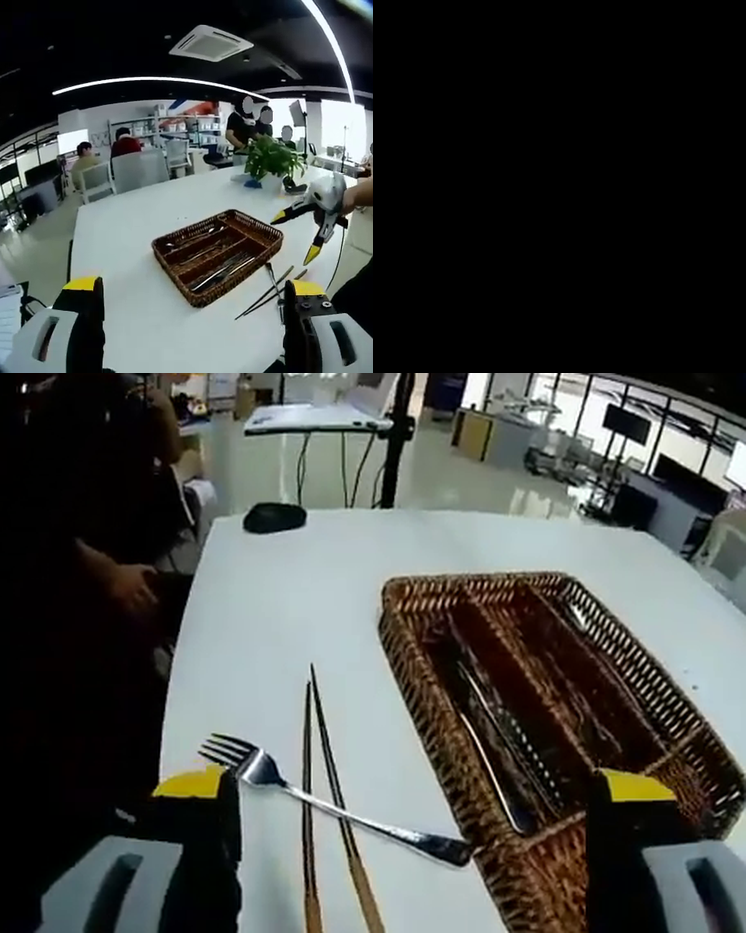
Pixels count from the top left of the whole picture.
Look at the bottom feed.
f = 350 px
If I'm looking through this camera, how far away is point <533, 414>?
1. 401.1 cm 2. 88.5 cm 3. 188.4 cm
1.
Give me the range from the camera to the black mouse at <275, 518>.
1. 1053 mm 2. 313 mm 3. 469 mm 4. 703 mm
3.
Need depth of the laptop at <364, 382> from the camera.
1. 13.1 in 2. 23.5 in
2.
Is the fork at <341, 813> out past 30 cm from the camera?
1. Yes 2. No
2.
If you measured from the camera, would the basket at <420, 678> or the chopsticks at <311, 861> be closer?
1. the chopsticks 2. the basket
1.
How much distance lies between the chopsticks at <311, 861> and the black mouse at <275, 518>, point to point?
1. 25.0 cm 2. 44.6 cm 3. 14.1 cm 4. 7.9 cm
2.
